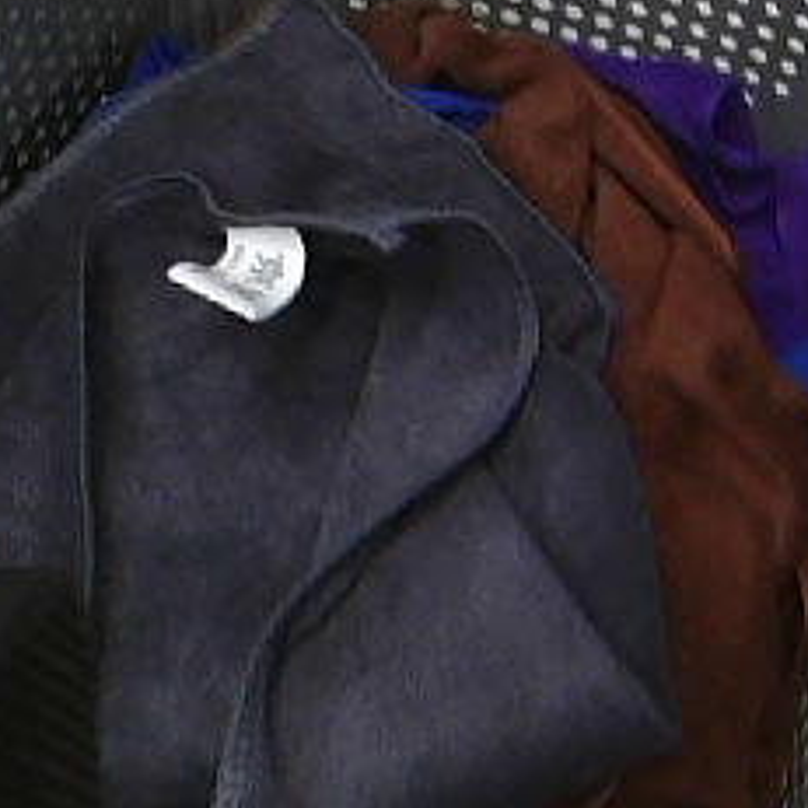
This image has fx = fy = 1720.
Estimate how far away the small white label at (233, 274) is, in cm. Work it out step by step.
Real size ~ 3.3 cm
Endpoints: (169, 274), (306, 274)
Size in the image = 306 - 169 = 137 px
Distance from the camera = focal length * real size / size in the image = 1720 * 3.3 / 137 = 41.4 cm
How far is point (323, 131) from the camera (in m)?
0.498
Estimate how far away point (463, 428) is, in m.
0.435
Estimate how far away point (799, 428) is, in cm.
45.8
